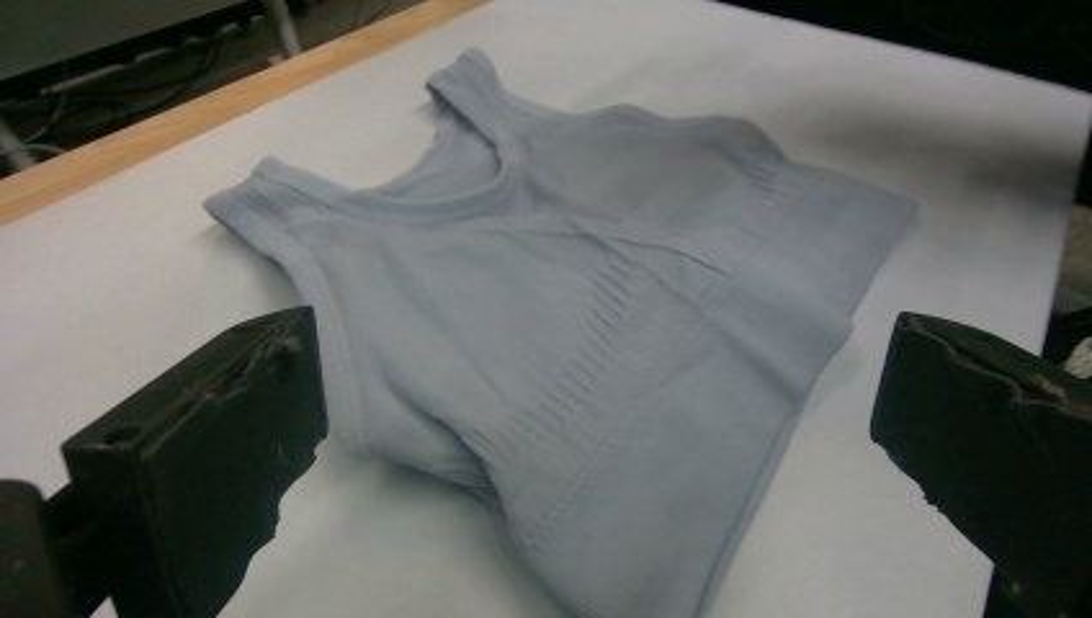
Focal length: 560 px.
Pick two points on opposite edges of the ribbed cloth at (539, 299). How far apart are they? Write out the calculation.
Actual size ≈ 29.8 cm
Edges: (281, 163), (789, 431)
Size in pixels = √((789 - 281)² + (431 - 163)²) = 574 px
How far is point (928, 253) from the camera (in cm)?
30.7
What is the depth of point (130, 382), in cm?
25.8
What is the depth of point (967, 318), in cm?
27.5
